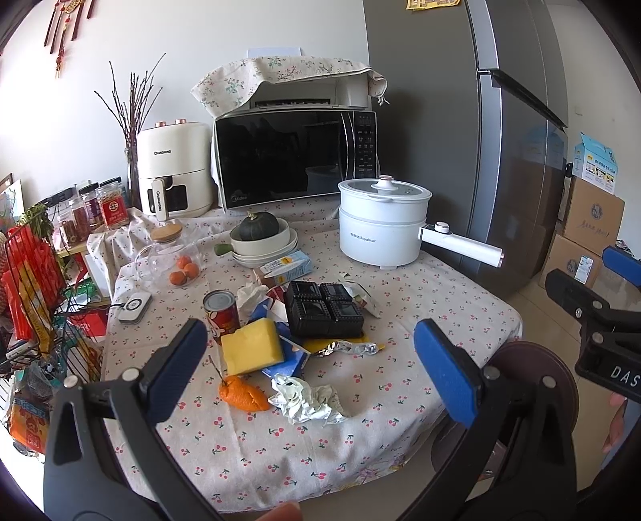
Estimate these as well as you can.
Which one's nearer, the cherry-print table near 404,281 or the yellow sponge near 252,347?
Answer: yellow sponge
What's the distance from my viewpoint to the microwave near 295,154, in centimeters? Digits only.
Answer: 61.1
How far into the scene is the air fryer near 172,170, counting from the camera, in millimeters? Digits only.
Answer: 585
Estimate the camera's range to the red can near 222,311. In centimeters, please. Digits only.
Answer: 33.0
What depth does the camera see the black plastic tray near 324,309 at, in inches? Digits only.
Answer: 13.8
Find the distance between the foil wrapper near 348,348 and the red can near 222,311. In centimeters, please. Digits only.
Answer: 19.0
